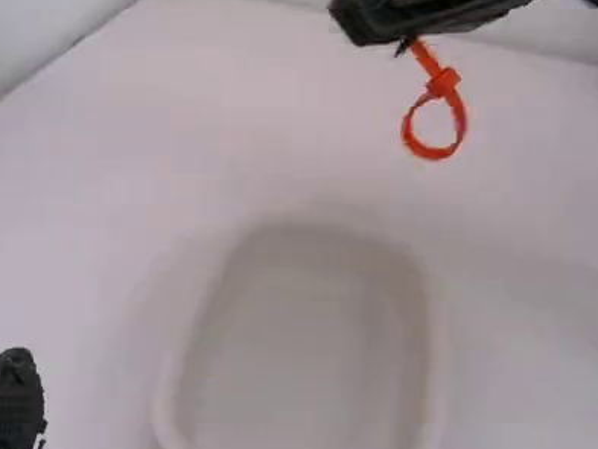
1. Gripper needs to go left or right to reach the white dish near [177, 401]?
left
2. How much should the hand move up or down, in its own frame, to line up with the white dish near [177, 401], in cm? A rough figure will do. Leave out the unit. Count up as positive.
-17
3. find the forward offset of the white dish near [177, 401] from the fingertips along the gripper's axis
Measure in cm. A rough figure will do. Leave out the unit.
14
